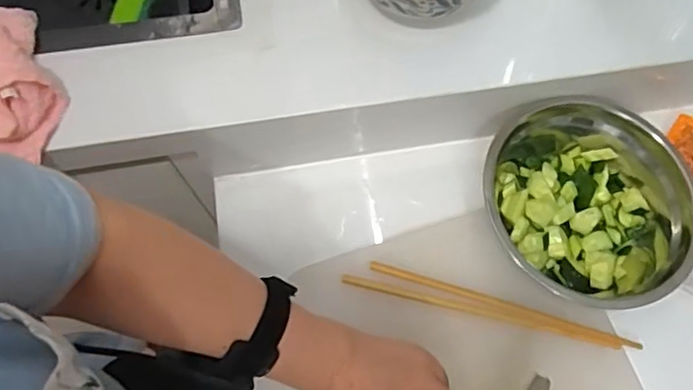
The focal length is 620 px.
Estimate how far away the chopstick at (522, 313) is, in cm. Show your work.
Opposite edges: (368, 268), (630, 349)
Actual size ~ 24.3 cm
Size in pixels = sqrt((630 - 368)**2 + (349 - 268)**2) = 274 px
Distance = focal length * actual size / size in pixels = 620 * 24.3 / 274 = 55.0 cm
